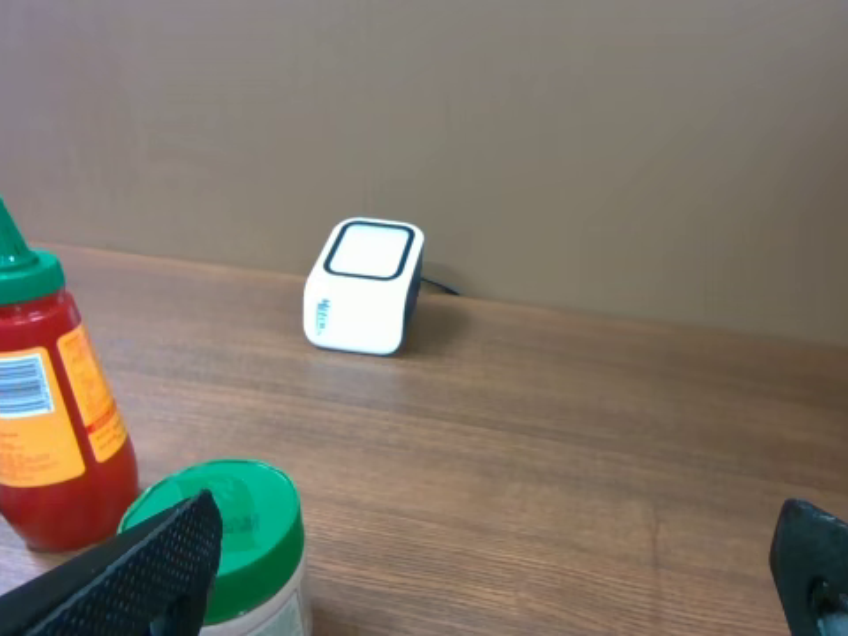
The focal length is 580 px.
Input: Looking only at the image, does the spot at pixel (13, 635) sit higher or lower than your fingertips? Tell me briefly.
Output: The spot at pixel (13, 635) is lower in the image.
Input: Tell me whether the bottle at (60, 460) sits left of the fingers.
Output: yes
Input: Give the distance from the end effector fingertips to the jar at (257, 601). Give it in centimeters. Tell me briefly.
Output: Close to 15.2 centimetres.
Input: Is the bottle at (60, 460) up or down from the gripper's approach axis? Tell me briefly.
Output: Go down.
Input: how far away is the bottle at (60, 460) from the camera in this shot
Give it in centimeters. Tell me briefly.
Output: 27.3 centimetres.
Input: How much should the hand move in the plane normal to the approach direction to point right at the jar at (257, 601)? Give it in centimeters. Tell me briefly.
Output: It's 8.5 centimetres to the left and 10.5 centimetres down.
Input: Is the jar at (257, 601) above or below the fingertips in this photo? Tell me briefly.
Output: The jar at (257, 601) appears below the fingertips in the photo.
